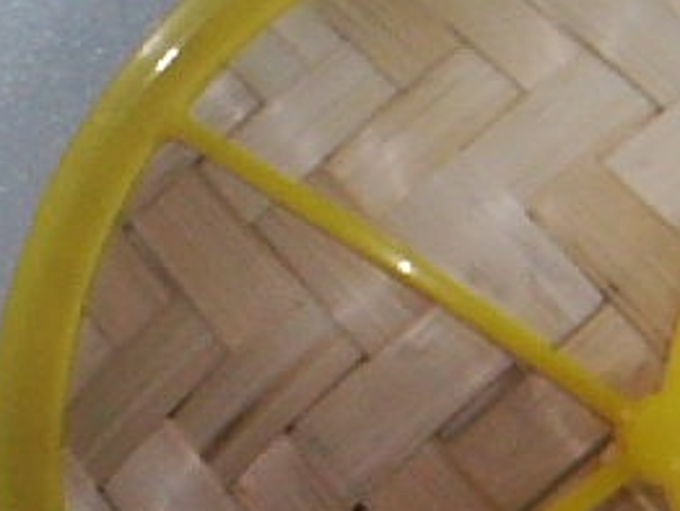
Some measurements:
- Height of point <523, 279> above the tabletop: 3.7 cm
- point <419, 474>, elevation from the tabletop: 3.6 cm
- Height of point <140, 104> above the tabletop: 2.1 cm
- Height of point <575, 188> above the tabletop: 3.5 cm
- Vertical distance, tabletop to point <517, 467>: 3.8 cm
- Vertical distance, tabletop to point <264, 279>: 2.9 cm
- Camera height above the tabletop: 23.3 cm
